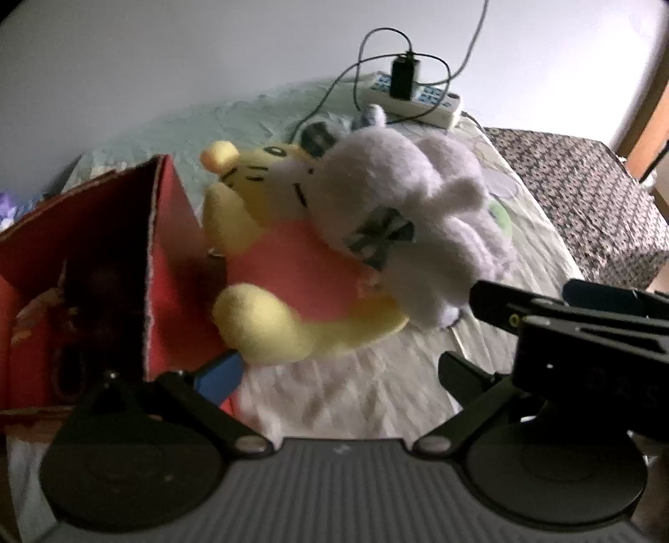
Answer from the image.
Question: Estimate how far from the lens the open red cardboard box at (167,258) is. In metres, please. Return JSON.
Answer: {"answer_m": 0.180}

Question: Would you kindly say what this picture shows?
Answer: The picture shows a robot-style gripper facing two soft toys on a cloth-covered surface, beside an open box and a power strip.

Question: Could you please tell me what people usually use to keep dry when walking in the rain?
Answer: An umbrella or a raincoat

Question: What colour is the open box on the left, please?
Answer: Red

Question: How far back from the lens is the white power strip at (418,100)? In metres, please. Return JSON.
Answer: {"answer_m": 0.425}

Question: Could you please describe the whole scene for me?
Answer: Two plush toys lie together on a pale, cloth-covered surface, with an open red box to their left and a power strip with cables behind them. A patterned cover is visible on the right, against a plain light wall. Black gripper parts fill the bottom of the view.

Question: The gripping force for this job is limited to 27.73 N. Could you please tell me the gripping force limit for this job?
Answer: The gripping force limit is 27.73 N.

